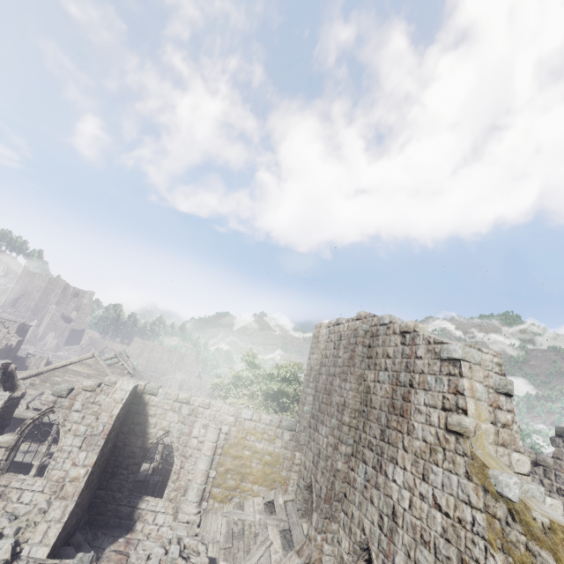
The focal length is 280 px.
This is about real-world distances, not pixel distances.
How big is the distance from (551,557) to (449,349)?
14.4 ft

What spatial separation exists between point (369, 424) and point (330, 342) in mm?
5993

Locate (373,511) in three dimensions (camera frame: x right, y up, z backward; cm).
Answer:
(294, -741, -910)

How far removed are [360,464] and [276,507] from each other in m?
6.19

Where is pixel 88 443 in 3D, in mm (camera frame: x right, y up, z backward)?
(-7513, -6281, -10953)

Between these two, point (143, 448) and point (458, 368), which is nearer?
point (458, 368)

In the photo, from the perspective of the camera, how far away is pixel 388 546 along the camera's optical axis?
813 cm

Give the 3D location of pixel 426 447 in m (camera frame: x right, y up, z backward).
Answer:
(4.11, -4.69, -8.00)

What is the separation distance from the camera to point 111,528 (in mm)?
12609

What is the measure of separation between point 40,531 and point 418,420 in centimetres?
1268

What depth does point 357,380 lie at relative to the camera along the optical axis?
12000mm

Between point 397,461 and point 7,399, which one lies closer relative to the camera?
point 397,461

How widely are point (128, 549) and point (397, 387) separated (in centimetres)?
1283

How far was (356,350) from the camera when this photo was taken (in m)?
12.6

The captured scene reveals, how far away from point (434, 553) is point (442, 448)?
7.63 feet

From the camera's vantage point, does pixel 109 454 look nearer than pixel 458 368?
No

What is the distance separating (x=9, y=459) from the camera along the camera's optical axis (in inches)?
491

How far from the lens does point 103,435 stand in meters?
11.3

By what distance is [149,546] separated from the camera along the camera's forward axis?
12133 millimetres

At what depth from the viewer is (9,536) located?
10.1 metres

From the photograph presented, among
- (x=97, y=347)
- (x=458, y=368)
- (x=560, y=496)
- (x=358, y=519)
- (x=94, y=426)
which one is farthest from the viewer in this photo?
(x=97, y=347)

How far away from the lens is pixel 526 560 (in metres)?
5.18

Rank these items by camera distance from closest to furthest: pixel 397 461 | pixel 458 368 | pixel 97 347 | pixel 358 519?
pixel 458 368 < pixel 397 461 < pixel 358 519 < pixel 97 347
